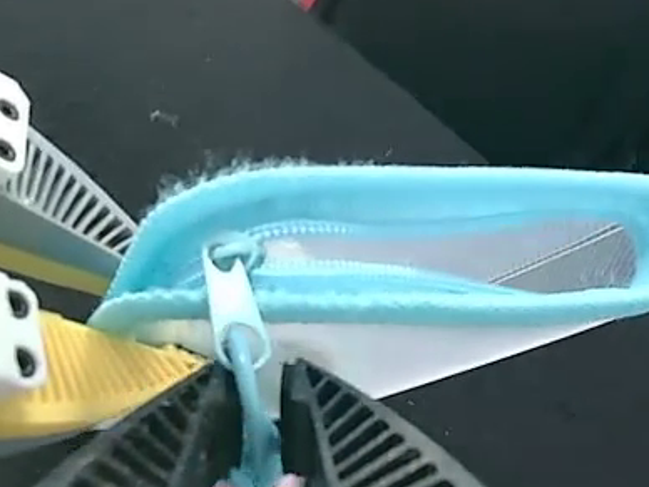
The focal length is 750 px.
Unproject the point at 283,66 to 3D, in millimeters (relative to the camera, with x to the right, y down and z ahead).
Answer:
(-26, -112, 480)

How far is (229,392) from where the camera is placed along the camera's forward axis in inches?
4.88

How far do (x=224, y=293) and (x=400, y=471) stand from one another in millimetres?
51

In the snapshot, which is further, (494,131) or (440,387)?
(494,131)

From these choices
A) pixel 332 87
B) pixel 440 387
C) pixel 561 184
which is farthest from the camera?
pixel 332 87

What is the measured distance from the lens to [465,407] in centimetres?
35.3

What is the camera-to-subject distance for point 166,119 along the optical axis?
41.4 centimetres

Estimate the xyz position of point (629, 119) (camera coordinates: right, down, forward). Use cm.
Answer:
(29.9, -12.1, 74.5)

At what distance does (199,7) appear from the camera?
493 mm

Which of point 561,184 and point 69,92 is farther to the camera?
point 69,92

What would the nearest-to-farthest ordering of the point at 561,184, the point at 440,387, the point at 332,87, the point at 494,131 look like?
the point at 561,184
the point at 440,387
the point at 332,87
the point at 494,131

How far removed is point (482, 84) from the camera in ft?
2.502

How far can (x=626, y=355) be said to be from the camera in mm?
410

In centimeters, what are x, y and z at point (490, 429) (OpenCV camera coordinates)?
(7.7, 8.6, 34.9)

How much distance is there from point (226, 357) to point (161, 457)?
2.8 centimetres

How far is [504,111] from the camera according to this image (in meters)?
0.768

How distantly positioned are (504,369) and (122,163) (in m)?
0.218

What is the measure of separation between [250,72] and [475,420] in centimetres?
24.9

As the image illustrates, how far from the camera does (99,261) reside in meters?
0.210

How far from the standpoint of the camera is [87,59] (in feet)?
1.394

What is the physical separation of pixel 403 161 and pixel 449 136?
4.9 centimetres

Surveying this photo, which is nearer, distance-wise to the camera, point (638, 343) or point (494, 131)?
point (638, 343)

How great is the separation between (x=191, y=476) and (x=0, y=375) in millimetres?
55
